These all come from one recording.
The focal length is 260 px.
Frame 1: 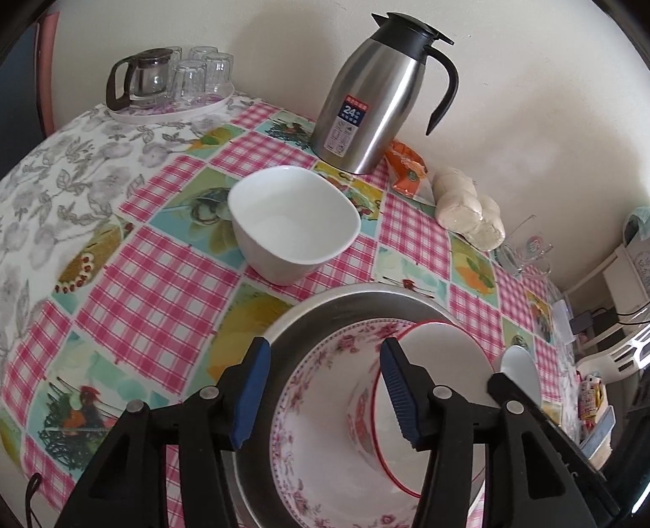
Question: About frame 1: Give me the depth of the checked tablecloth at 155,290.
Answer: 19 centimeters.

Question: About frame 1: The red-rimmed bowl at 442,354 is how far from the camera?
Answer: 16 centimeters.

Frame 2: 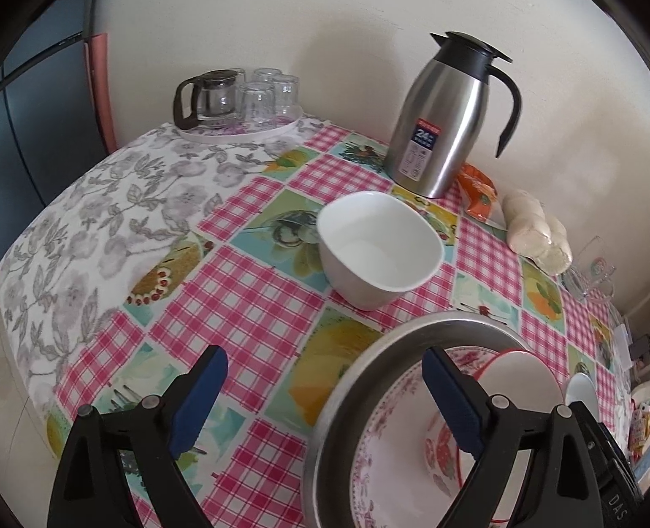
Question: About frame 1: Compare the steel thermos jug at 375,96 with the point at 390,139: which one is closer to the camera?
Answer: The steel thermos jug at 375,96.

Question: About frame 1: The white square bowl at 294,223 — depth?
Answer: 29 centimeters.

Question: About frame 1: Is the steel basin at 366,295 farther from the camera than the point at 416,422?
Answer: Yes.

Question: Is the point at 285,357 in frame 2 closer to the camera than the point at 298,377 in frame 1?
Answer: No.

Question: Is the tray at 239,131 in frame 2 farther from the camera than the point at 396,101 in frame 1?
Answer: Yes.

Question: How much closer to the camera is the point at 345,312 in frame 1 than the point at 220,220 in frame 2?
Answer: 10 centimeters.

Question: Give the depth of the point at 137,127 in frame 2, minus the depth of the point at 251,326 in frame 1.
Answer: 60 centimeters.

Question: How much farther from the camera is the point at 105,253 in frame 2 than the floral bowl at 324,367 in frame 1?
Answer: 6 centimeters.

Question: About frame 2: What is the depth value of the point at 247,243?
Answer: 27 centimeters.

